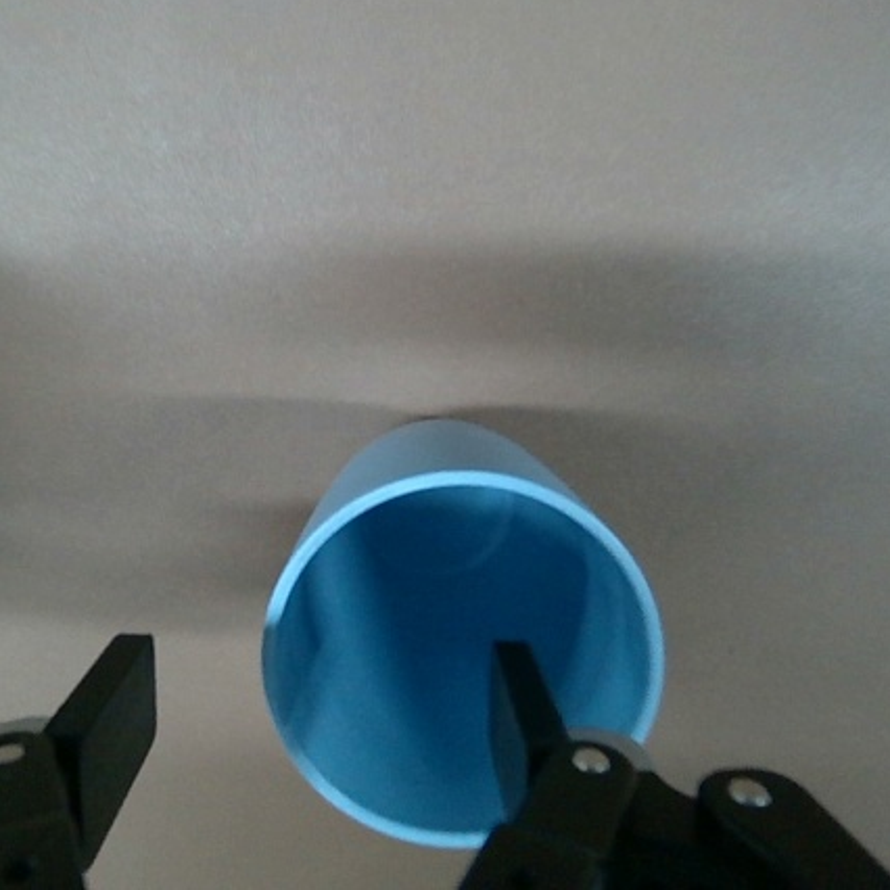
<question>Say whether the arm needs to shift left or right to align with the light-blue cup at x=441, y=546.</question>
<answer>Hmm, right.</answer>
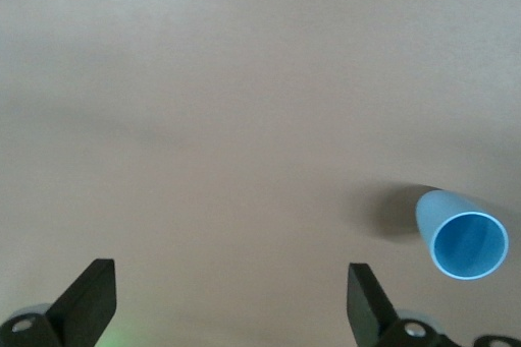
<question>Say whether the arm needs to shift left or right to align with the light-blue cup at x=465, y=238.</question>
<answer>Hmm, right.</answer>
